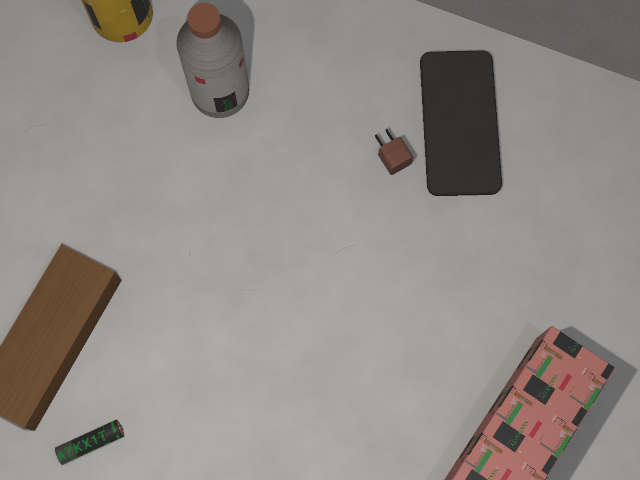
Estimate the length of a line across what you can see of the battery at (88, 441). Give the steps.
Physical size ≈ 6.7 cm
Opposite edges: (57, 456), (121, 427)
Size in the image = sqrt((121 - 57)^2 + (456 - 427)^2) = 70 px
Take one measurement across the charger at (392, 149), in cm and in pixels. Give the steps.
Physical size ≈ 2.9 cm
Opposite edges: (380, 157), (404, 142)
Size in the image = sqrt((404 - 380)^2 + (157 - 142)^2) = 28 px
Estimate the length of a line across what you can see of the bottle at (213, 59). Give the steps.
Physical size ≈ 6.1 cm
Opposite edges: (182, 67), (243, 52)
Size in the image = sqrt((243 - 182)^2 + (67 - 52)^2) = 63 px
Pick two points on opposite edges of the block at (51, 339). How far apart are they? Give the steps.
Physical size ≈ 7.0 cm
Opposite edges: (16, 319), (78, 355)
Size in the image = sqrt((78 - 16)^2 + (355 - 319)^2) = 72 px
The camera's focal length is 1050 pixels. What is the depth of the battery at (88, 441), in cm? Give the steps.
Distance = focal length * physical size / size in the image = 1050 * 6.7 / 70 = 100.5 cm
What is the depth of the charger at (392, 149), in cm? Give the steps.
Distance = focal length * physical size / size in the image = 1050 * 2.9 / 28 = 108.8 cm
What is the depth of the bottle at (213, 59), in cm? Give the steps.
Distance = focal length * physical size / size in the image = 1050 * 6.1 / 63 = 101.7 cm
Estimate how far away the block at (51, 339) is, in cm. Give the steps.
Distance = focal length * physical size / size in the image = 1050 * 7.0 / 72 = 102.1 cm
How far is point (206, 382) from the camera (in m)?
1.04
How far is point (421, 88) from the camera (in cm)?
111.9
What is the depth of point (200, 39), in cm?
97.0
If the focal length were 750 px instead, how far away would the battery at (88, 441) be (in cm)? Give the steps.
Distance = focal length * physical size / size in the image = 750 * 6.7 / 70 = 71.8 cm
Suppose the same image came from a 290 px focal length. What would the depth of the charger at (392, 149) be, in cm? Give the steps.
Distance = focal length * physical size / size in the image = 290 * 2.9 / 28 = 30.0 cm
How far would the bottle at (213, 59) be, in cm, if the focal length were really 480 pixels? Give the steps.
Distance = focal length * physical size / size in the image = 480 * 6.1 / 63 = 46.5 cm
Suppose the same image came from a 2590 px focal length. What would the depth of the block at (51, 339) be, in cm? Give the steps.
Distance = focal length * physical size / size in the image = 2590 * 7.0 / 72 = 251.8 cm
